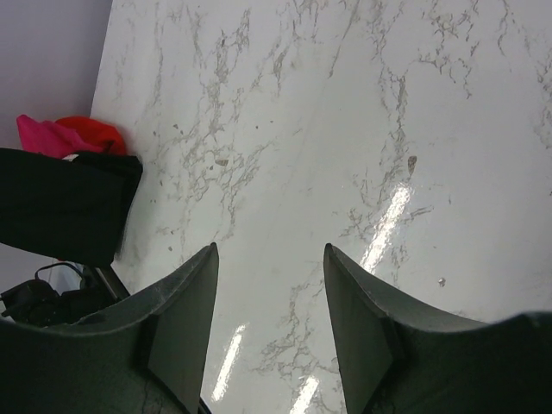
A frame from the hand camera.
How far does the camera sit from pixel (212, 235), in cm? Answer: 43.9 centimeters
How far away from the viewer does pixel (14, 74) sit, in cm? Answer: 65.7 centimeters
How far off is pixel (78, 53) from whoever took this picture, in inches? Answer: 28.1 inches
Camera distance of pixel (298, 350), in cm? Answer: 34.3 centimeters
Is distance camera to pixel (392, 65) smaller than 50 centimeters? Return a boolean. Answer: True
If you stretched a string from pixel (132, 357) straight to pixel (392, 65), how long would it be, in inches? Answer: 11.6 inches
